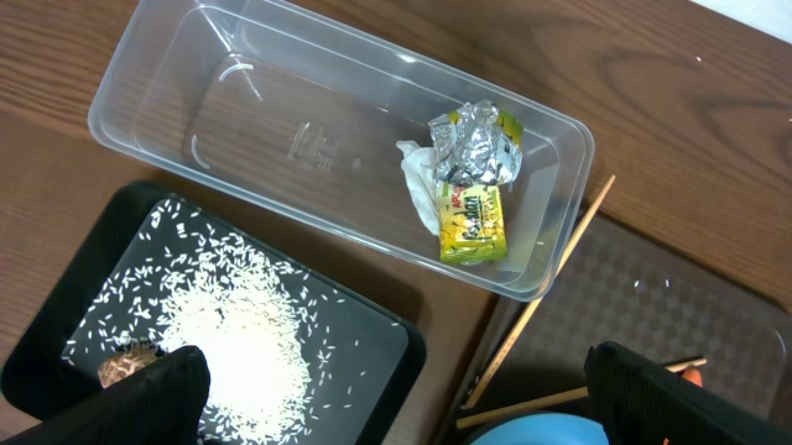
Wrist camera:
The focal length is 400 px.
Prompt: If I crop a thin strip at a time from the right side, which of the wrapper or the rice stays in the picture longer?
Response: the rice

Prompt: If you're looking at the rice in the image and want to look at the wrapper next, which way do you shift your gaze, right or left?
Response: right

